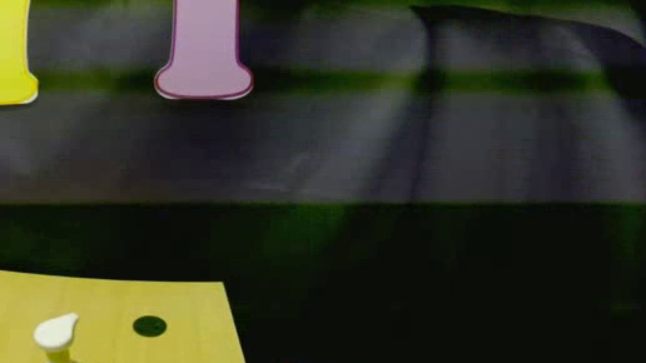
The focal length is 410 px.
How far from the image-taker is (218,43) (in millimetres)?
644

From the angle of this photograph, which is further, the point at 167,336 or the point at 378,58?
the point at 378,58

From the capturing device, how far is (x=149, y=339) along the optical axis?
534 millimetres

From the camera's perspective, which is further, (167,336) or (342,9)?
(342,9)

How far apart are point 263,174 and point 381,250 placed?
0.323 m

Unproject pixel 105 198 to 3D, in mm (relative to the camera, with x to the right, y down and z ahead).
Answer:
(-376, 27, 649)

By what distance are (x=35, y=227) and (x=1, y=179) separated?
124mm

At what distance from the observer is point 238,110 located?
0.697m

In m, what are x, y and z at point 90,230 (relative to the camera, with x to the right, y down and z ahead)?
(-0.417, 0.097, 0.659)

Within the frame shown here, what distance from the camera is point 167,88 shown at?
63.2 cm

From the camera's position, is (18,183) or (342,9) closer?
(18,183)

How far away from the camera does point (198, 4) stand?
617 mm

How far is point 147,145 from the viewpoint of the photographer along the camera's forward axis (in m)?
0.651

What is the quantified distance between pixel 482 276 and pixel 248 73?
0.698m

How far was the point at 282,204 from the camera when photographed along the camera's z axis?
0.773 m

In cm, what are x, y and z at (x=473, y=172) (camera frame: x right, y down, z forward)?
(32.3, -3.0, 83.1)

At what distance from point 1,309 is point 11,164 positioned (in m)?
0.299

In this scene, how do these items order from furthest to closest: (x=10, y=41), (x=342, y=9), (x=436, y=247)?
(x=436, y=247)
(x=342, y=9)
(x=10, y=41)

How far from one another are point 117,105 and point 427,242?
0.696 metres

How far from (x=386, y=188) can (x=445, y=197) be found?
0.442 feet

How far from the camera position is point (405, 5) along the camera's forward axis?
0.771 metres

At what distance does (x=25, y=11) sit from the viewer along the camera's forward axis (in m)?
0.517

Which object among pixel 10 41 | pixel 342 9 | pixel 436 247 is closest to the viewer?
pixel 10 41
